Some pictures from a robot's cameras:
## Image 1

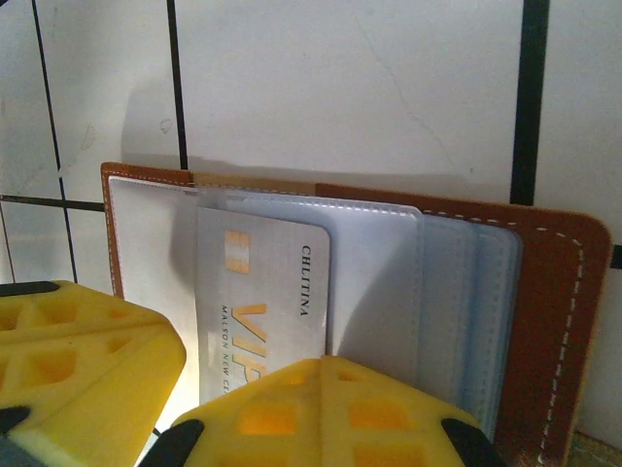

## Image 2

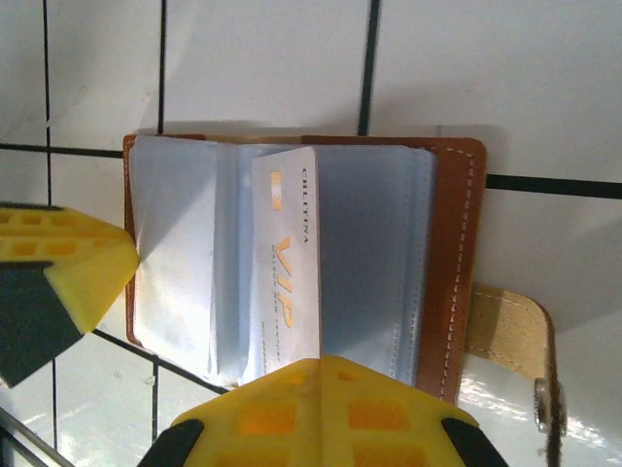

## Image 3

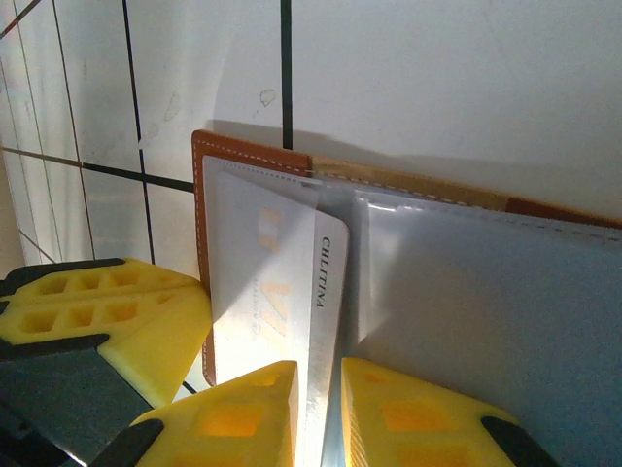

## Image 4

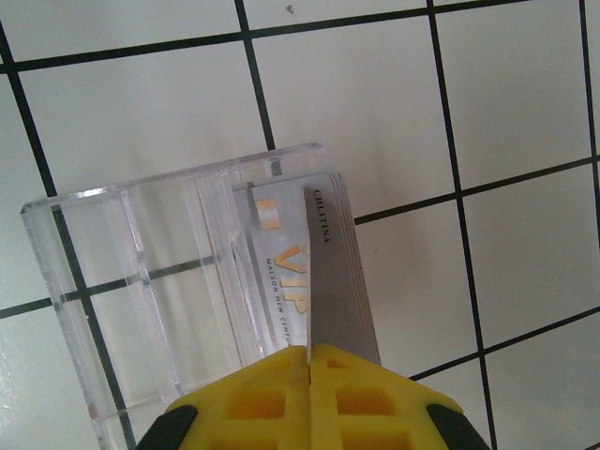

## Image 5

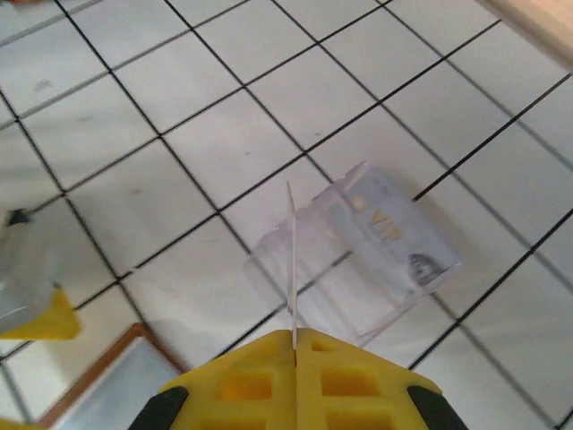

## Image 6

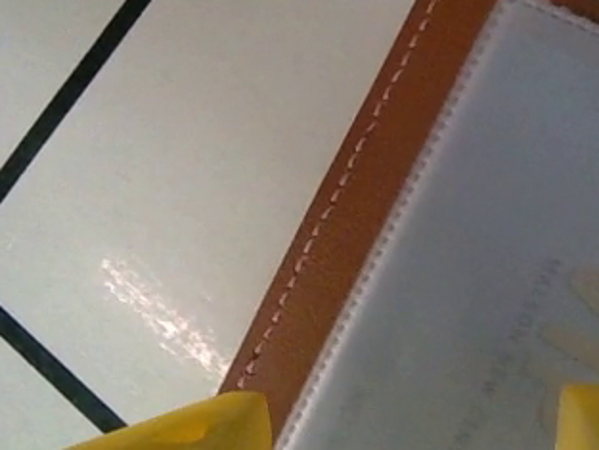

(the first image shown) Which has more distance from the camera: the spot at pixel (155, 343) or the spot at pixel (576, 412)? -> The spot at pixel (155, 343)
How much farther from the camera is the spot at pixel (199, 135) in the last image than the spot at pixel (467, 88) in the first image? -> 5.7 centimeters
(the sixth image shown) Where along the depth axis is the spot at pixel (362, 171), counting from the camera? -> 11.7 centimeters
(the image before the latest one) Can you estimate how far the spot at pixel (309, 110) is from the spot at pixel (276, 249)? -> 14.9 centimeters
